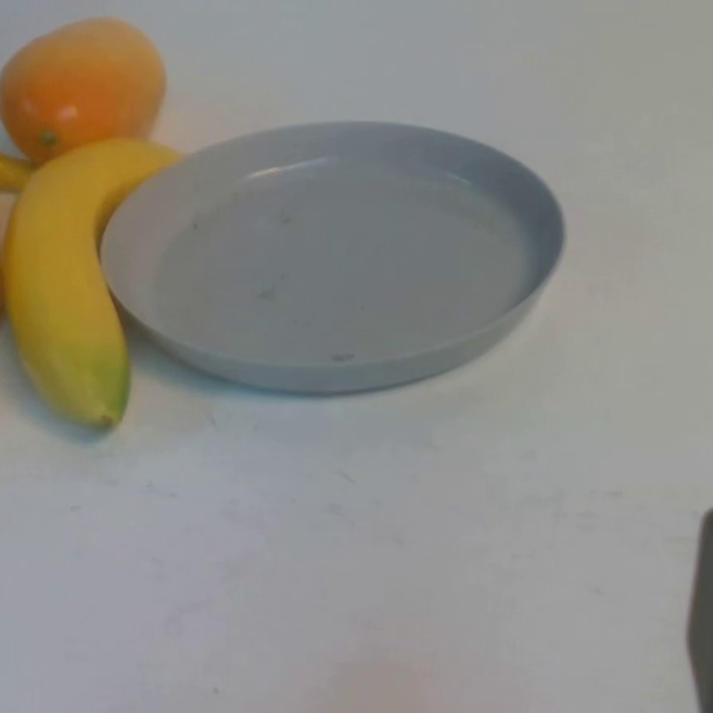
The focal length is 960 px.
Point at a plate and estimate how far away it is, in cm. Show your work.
Pixel: (332, 256)
Endpoints: (106, 274), (562, 241)
Span in the image = √((562 - 106)² + (274 - 241)²) = 457 px
True span ≈ 16.6 cm
Distance from the camera = focal length · true span / span in the image = 960 · 16.6 / 457 = 34.9 cm
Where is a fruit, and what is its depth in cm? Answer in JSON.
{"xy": [86, 83], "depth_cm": 40.5}
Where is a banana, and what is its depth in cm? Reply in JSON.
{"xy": [69, 335], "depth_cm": 30.3}
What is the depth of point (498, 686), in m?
0.24
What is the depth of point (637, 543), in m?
0.27
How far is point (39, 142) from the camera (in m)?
0.40
